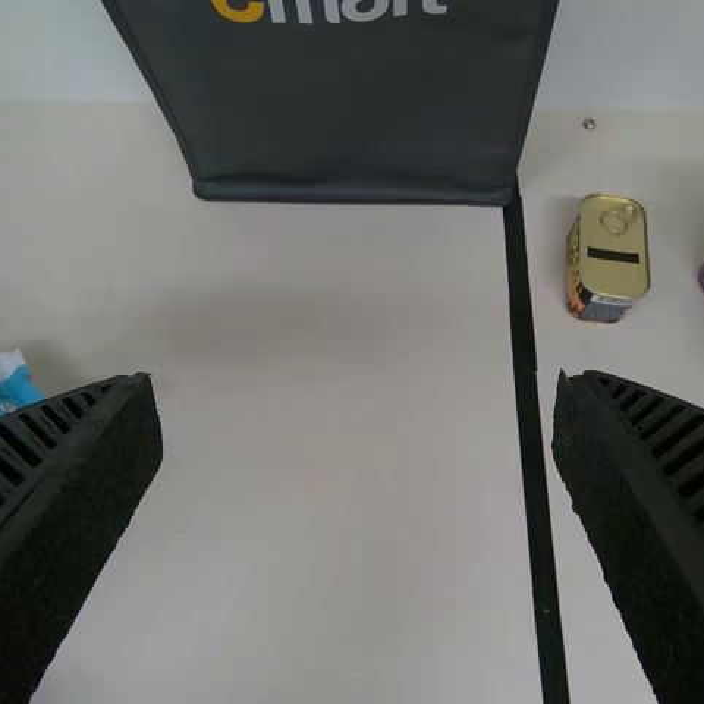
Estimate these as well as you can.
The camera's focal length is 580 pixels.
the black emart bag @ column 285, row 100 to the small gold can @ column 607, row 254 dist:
281 millimeters
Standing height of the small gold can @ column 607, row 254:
47 millimeters
